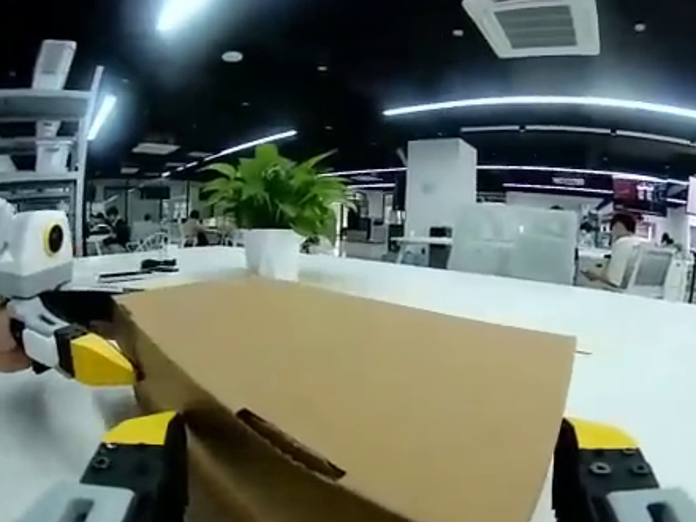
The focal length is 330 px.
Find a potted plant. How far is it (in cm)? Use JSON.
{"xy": [277, 200], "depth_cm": 72.7}
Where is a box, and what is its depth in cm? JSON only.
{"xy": [375, 434], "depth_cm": 8.7}
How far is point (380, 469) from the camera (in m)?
0.073
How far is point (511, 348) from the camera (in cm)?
13.6
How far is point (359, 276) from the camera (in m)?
0.931
